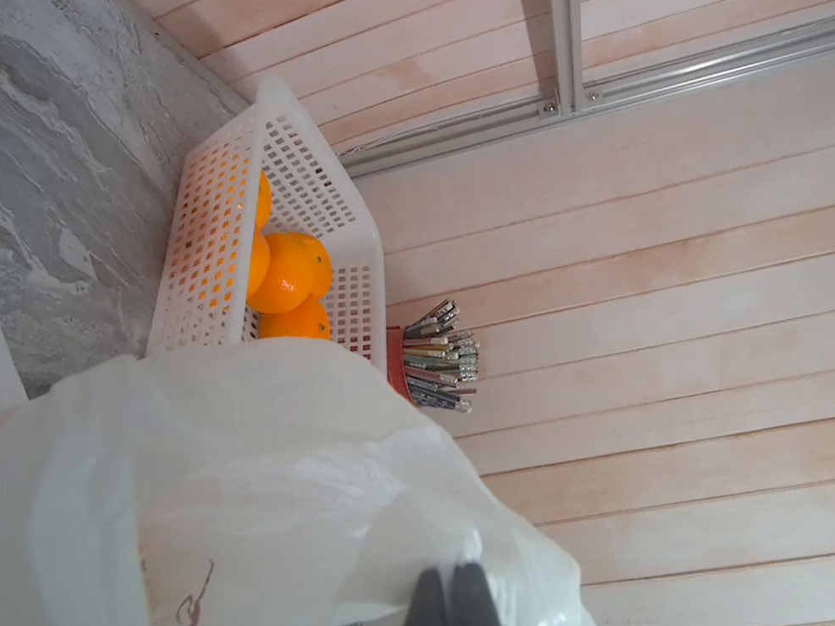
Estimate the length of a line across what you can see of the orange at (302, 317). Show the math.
Actual size: about 6.1 cm
Opposite edges: (262, 317), (328, 318)
Apparent size = sqrt((328 - 262)^2 + (318 - 317)^2) = 66 px
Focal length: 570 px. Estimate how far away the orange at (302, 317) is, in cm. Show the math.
Depth = focal length * actual size / apparent size = 570 * 6.1 / 66 = 52.7 cm
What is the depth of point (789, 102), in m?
0.744
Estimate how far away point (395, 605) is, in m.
0.127
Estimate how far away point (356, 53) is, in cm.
63.8
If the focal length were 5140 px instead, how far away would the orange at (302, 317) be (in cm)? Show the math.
Depth = focal length * actual size / apparent size = 5140 * 6.1 / 66 = 475.1 cm
